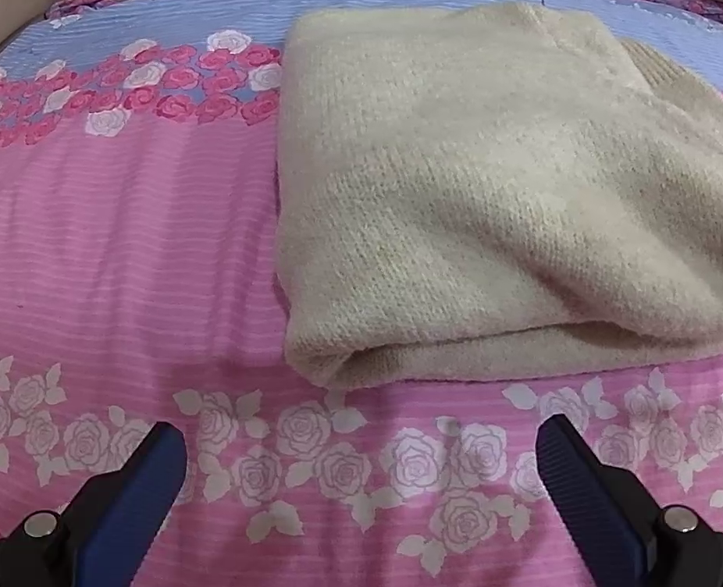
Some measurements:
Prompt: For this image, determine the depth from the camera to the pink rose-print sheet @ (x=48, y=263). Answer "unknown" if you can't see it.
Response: 22.9 cm

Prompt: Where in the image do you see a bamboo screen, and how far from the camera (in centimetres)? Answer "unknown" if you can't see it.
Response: unknown

